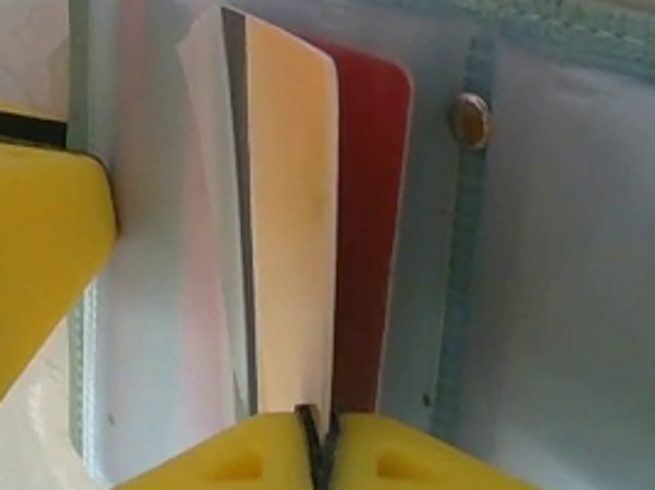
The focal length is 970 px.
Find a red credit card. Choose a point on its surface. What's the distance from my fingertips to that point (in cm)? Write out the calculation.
Where the fingertips would meet: at (322, 472), depth ≈ 9.3 cm
Red credit card: at (374, 207), depth ≈ 12.1 cm
Forward = object depth - fingertip depth = 12.1 - 9.3 = 2.8 cm
Right of the fingertips ≈ 0.7 cm
Down from the fingertips ≈ -2.3 cm
Straight-line distance = sqrt(forward^2 + right^2 + down^2) = sqrt(2.8^2 + 0.7^2 + (-2.3)^2) = 3.7 cm
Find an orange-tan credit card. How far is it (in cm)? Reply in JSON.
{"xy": [290, 229], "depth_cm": 12.5}
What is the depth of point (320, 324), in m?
0.122
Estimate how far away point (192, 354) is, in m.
0.152
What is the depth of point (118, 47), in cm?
15.3
